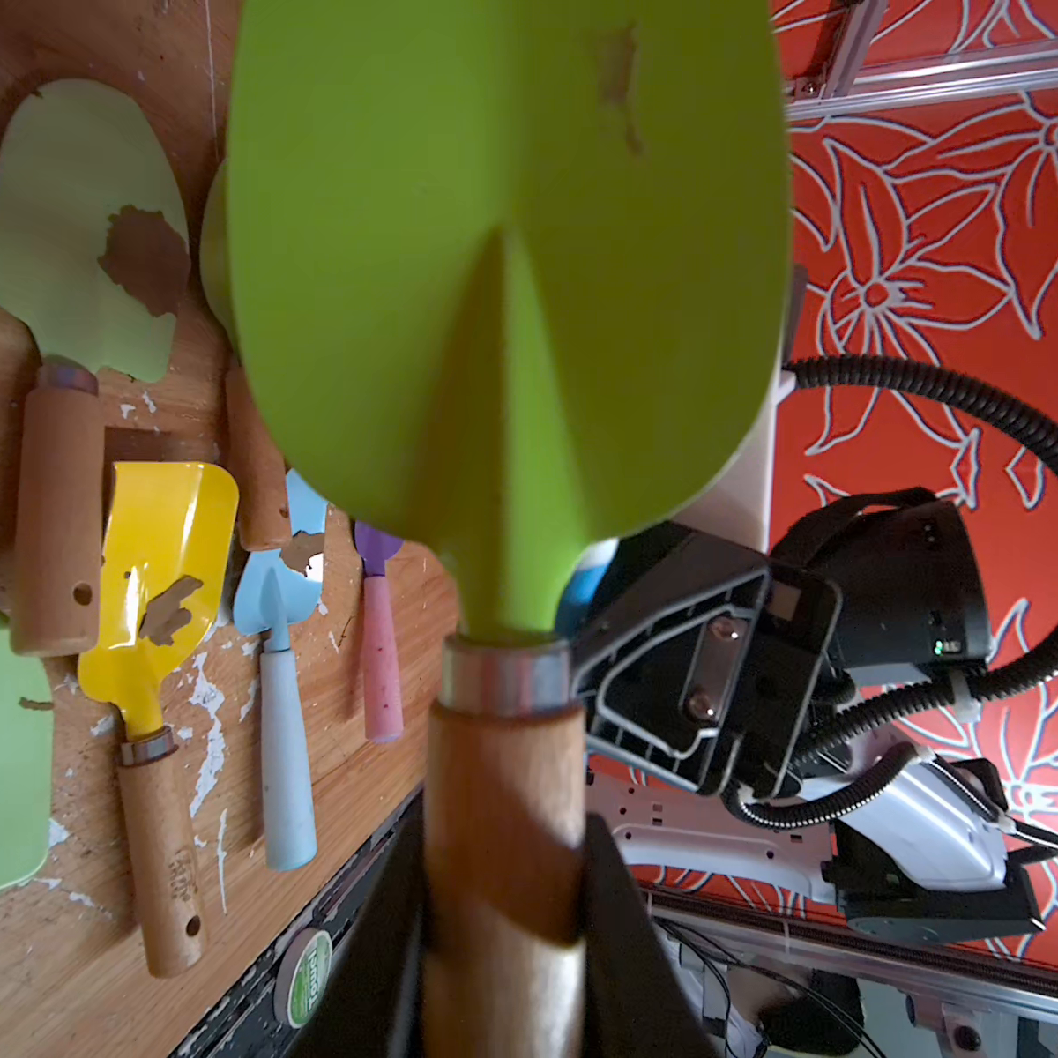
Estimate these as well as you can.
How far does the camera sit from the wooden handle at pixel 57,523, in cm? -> ~18.4 centimetres.
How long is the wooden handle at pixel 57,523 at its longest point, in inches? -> ~3.2 inches.
